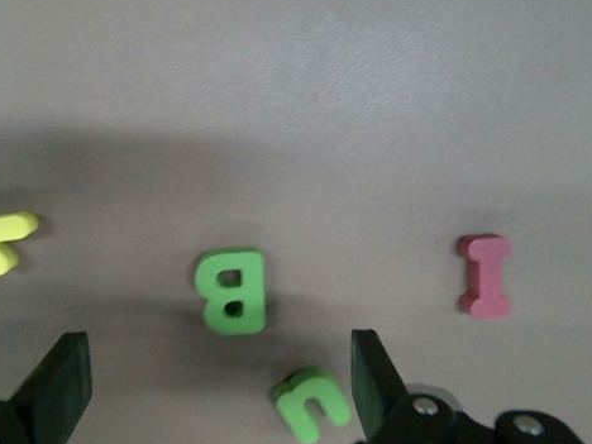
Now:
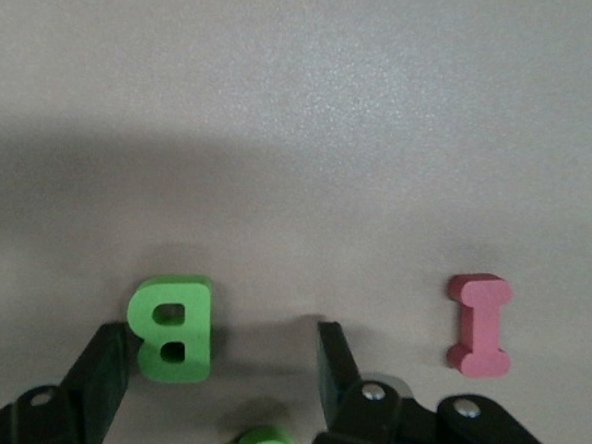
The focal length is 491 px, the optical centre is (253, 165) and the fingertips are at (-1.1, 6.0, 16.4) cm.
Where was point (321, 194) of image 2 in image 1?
[348, 174]
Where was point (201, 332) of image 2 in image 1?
[256, 293]
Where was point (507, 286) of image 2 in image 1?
[507, 243]
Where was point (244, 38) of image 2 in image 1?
[279, 47]
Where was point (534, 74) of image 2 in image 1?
[523, 63]
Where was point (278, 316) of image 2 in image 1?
[318, 277]
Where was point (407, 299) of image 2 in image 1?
[423, 258]
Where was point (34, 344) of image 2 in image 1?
[120, 308]
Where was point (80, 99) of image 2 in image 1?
[138, 103]
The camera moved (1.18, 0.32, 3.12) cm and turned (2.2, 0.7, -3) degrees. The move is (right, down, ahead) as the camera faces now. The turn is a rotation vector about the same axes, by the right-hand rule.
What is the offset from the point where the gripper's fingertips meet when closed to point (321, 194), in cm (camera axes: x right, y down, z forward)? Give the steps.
Match in image 1: (348, 174)
Lens distortion: small
With the camera's turn undone = (348, 174) rotated by (-2.2, -0.7, 3) degrees = (341, 198)
Shift in x = 341 - 321 = 20 px
Pixels from centre = 341 - 253 = 88 px
Depth = (focal length * move right - pixels from centre * move ahead) / shift = (491 * 1.18 - 88 * 3.12) / 20 = (579.38 - 274.56) / 20 = 304.82 / 20 = 15.2 cm
Right of the camera = (x - centre x) * depth / focal length = (321 - 253) * 15.2 / 491 = 2.1 cm
Down from the camera = (y - centre y) * depth / focal length = (194 - 165) * 15.2 / 491 = 0.9 cm
From the fingertips = (right, down, depth) - fingertips = (2.1, 0.9, 15.2) - (-1.1, 6.0, 16.4) = (3.2, -5.1, -1.2) cm
If I closed now, would that point be between the fingertips? no
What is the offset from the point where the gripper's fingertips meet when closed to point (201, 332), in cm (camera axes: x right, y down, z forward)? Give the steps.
Match in image 1: (256, 293)
Lens distortion: small
With the camera's turn undone = (256, 293) rotated by (-2.2, -0.7, 3) degrees = (243, 313)
Shift in x = 243 - 201 = 42 px
Pixels from centre = 243 - 253 = -10 px
Depth = (focal length * move right - pixels from centre * move ahead) / shift = (491 * 1.18 - (-10) * 3.12) / 42 = (579.38 - (-31.2)) / 42 = 610.58 / 42 = 14.5 cm
Right of the camera = (x - centre x) * depth / focal length = (201 - 253) * 14.5 / 491 = -1.5 cm
Down from the camera = (y - centre y) * depth / focal length = (332 - 165) * 14.5 / 491 = 4.9 cm
From the fingertips = (right, down, depth) - fingertips = (-1.5, 4.9, 14.5) - (-1.1, 6.0, 16.4) = (-0.4, -1.1, -1.9) cm
If I closed now, would that point be between the fingertips? maybe
